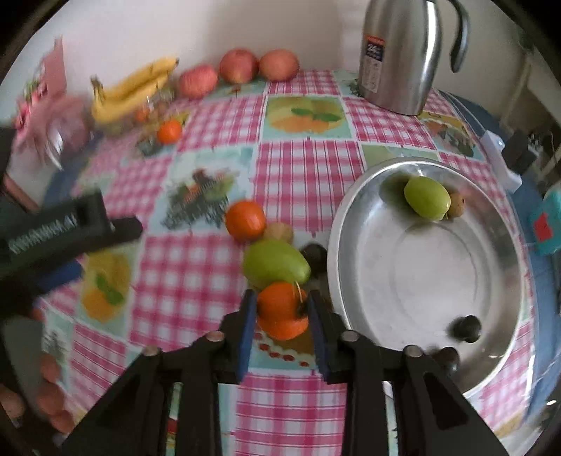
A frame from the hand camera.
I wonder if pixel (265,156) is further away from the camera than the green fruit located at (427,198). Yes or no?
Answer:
yes
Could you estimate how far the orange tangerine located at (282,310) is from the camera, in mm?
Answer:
Its depth is about 110 millimeters.
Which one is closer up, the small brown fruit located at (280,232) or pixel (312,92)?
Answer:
The closer one is the small brown fruit located at (280,232).
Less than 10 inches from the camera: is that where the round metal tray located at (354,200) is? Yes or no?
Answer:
yes
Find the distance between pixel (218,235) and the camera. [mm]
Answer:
200 millimeters or so.
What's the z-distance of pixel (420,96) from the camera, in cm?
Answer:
That's 22.1 centimeters.
